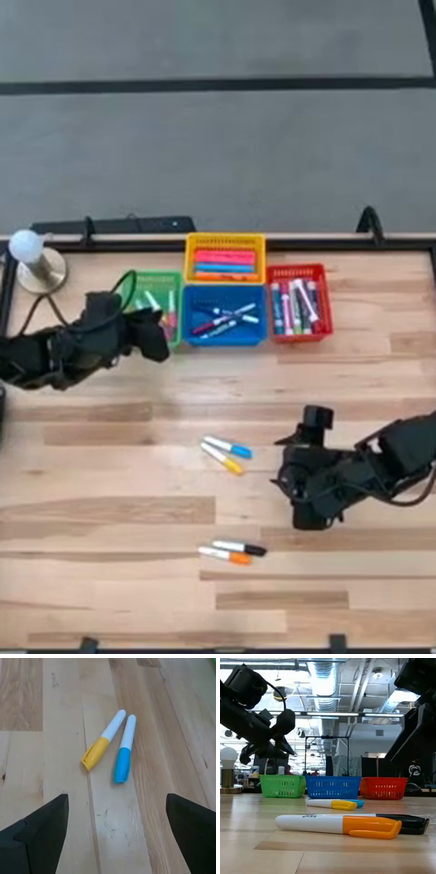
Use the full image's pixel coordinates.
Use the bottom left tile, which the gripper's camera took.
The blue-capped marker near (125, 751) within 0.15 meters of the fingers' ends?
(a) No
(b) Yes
b
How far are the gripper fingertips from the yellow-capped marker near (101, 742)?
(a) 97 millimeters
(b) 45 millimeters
a
